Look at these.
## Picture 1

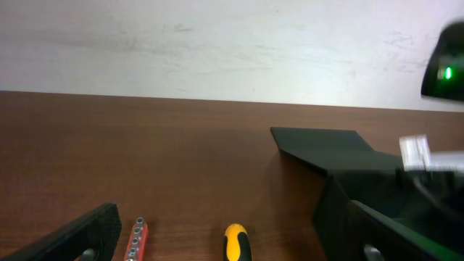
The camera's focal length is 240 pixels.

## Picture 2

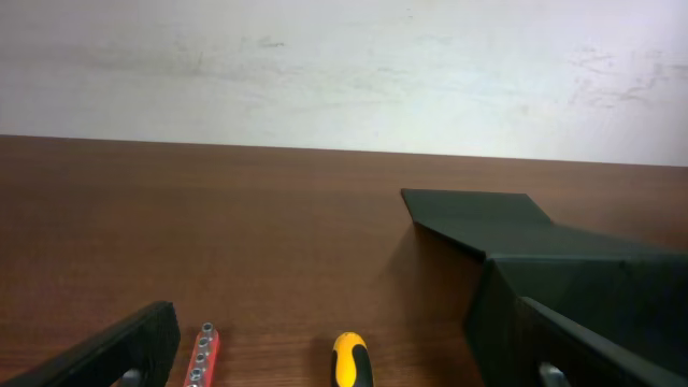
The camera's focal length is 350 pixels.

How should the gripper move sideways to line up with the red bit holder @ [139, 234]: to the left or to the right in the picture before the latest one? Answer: Left
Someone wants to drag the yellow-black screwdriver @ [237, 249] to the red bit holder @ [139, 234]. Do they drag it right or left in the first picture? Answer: Left
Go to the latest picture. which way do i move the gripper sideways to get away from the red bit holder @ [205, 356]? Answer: Right
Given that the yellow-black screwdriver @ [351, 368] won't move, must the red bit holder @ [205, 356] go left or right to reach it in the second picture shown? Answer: Right
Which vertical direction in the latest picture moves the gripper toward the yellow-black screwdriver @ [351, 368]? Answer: Down
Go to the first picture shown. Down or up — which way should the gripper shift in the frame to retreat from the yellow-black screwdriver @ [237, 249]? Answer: Up
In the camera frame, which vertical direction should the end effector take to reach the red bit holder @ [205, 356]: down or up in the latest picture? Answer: Down
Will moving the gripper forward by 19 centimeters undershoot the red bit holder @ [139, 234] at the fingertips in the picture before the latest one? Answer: No
